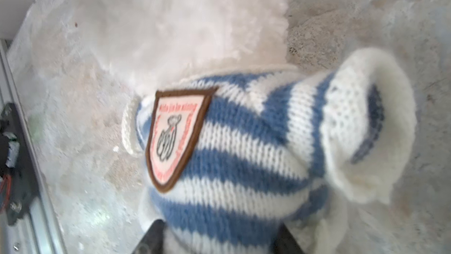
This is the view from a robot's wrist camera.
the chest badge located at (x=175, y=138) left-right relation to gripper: left
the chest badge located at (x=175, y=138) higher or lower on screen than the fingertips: higher
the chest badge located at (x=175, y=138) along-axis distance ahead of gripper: 1 centimetre
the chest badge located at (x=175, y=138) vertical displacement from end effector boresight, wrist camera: 4 centimetres up
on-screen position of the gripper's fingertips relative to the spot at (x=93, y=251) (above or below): above
